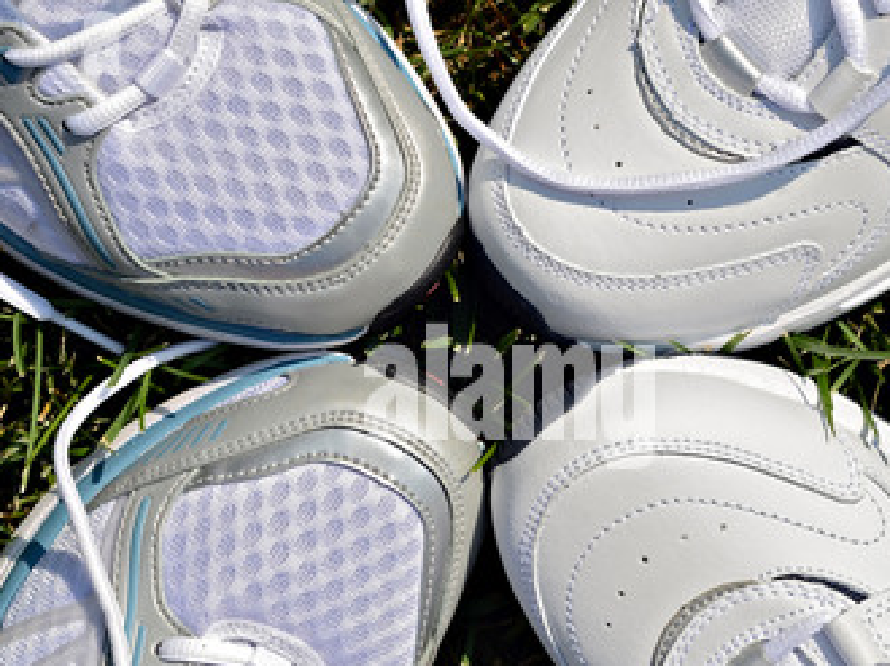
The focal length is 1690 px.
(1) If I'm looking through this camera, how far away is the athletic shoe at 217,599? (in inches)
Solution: About 15.7 inches.
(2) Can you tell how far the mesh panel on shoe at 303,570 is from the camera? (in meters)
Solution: About 0.398 meters.
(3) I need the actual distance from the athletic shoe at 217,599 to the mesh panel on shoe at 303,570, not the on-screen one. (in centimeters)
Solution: About 2.2 centimeters.
